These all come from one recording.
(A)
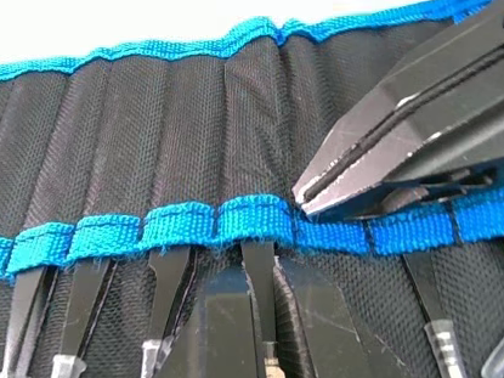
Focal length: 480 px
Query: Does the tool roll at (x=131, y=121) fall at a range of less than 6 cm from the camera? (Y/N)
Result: N.
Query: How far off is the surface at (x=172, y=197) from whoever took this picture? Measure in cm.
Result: About 11.7 cm.
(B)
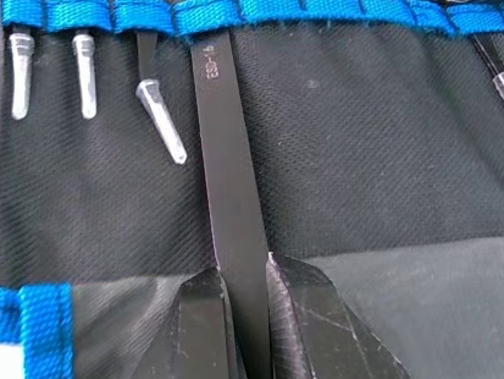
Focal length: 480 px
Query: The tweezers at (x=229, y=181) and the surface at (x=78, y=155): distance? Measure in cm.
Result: About 3.6 cm.
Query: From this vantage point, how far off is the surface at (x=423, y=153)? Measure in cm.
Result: About 13.2 cm.
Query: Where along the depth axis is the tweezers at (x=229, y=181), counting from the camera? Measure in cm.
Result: About 10.5 cm.
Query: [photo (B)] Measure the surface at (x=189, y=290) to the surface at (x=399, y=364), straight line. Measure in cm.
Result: About 3.4 cm.
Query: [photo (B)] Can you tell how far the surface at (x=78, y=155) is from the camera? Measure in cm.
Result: About 11.0 cm.
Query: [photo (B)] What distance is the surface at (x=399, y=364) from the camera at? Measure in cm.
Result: About 6.6 cm.
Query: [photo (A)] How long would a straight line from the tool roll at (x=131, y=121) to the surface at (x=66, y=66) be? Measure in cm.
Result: About 3.8 cm.
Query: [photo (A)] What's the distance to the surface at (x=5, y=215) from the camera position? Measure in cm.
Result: About 12.1 cm.
